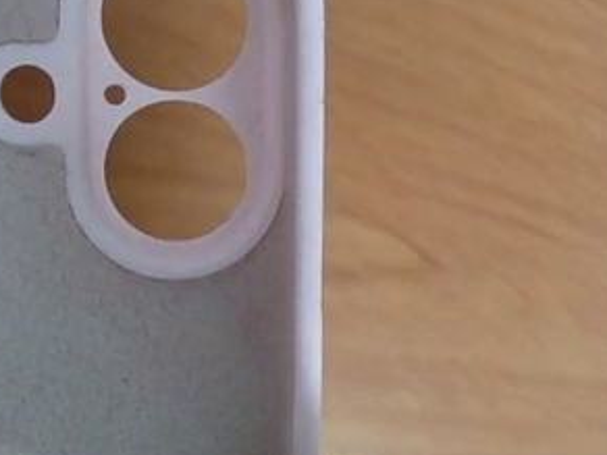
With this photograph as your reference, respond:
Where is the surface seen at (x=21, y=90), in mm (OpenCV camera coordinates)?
(-35, -17, 100)

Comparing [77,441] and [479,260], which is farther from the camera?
[479,260]

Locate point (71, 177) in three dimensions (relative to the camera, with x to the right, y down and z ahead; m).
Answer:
(-0.029, -0.006, 0.102)

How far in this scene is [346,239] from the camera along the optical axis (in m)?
0.13

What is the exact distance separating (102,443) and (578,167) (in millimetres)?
95

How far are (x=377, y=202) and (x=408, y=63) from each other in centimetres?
2.3

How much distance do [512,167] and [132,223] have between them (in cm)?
6.7

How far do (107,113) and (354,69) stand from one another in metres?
0.04

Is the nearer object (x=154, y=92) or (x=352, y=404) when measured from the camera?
(x=154, y=92)

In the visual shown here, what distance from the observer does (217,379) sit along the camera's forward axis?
0.360 feet

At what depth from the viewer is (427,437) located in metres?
0.15

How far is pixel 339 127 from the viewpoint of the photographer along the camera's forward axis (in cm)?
12.7

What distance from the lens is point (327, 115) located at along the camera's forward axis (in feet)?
0.41

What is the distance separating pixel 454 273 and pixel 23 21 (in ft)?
0.27

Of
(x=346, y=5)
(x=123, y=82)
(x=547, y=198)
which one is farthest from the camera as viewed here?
(x=547, y=198)

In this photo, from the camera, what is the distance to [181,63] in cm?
11.1

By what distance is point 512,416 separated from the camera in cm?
15.5

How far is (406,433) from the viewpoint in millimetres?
146

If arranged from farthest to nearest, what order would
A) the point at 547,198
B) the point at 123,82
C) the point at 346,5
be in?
the point at 547,198
the point at 346,5
the point at 123,82

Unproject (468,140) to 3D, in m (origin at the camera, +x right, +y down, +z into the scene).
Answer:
(0.028, -0.015, 0.137)

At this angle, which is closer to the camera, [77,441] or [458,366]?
[77,441]

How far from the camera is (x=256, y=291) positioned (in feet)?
0.36
